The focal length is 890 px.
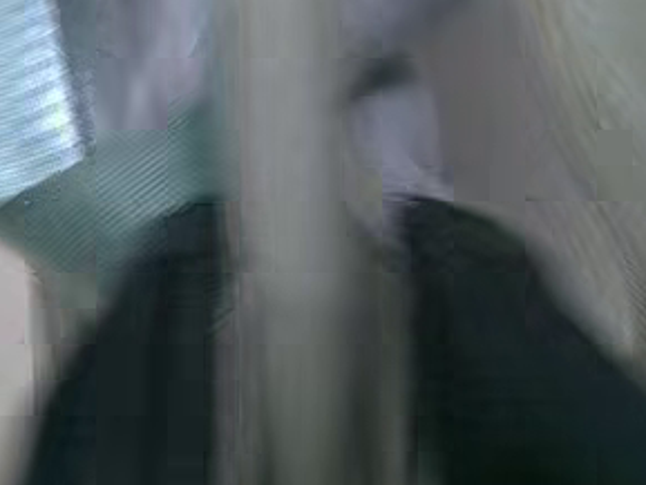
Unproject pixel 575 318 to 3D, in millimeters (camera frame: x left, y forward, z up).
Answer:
(-20, 74, -6)

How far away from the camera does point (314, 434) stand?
0.08 metres

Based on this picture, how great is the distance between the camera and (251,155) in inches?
3.15

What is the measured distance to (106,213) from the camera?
0.11 metres

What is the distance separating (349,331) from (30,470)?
0.03m

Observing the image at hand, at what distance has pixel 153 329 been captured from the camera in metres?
0.07

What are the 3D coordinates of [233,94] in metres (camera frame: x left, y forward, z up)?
(0.008, 0.083, 0.014)

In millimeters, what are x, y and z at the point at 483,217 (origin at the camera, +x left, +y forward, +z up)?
(-14, 78, 2)

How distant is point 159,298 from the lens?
70 mm

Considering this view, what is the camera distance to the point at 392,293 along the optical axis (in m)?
0.08

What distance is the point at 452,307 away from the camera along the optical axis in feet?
0.23

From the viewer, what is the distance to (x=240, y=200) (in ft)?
0.26

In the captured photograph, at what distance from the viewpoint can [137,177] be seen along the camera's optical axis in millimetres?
107

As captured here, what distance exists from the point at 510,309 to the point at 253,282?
0.02 meters

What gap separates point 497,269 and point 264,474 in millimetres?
27
